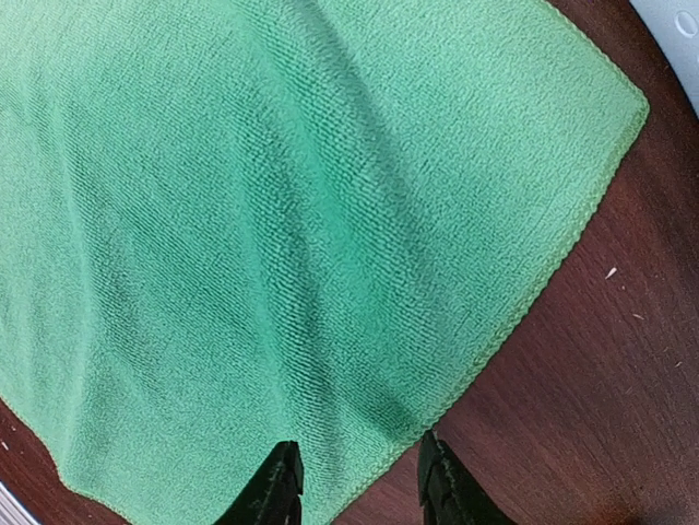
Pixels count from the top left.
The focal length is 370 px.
| estimated depth of pixel [64, 57] | 10.4 centimeters |
| pixel [59, 113] depth value | 10.8 centimeters |
| pixel [83, 246] camera depth | 11.6 centimeters |
| pixel [415, 506] depth estimate | 12.8 centimeters |
| dist pixel [153, 38] to pixel [59, 113] | 5.1 centimeters |
| depth reading for pixel [153, 38] | 10.2 centimeters |
